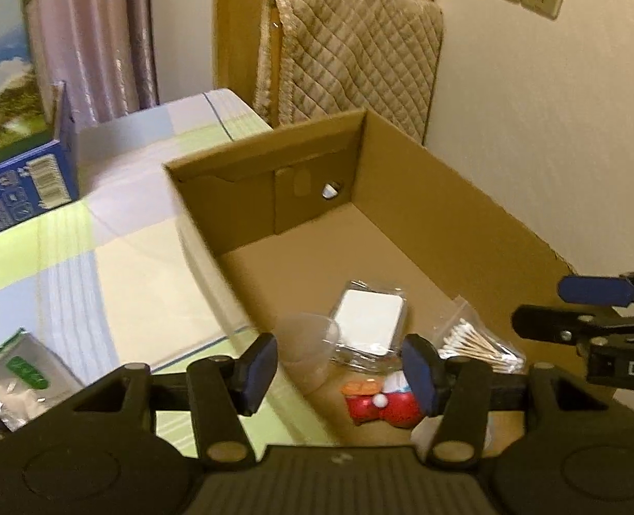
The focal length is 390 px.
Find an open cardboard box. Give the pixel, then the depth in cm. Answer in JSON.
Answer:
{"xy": [456, 210], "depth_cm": 32.5}

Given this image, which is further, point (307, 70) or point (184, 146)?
point (307, 70)

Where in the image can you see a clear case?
(368, 316)

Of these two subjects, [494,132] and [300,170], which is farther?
[494,132]

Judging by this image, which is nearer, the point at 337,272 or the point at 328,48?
the point at 337,272

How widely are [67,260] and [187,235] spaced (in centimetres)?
19.8

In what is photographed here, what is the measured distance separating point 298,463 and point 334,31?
27.84 inches

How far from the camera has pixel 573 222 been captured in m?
0.637

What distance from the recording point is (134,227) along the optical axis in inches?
16.21

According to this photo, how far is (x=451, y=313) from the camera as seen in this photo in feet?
1.154

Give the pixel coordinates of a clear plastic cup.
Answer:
(309, 347)

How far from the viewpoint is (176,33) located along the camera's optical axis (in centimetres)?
81.8

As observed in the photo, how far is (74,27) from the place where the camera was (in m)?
0.944

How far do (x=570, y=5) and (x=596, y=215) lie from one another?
0.396 metres

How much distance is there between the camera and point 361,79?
0.708 meters

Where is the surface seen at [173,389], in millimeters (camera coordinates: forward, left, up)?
(94, 38, -35)

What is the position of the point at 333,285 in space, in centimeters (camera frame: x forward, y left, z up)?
(38.3, -1.6, -2.7)

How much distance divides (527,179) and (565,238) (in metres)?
0.146

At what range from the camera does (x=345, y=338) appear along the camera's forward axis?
0.313m

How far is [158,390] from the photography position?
93 millimetres
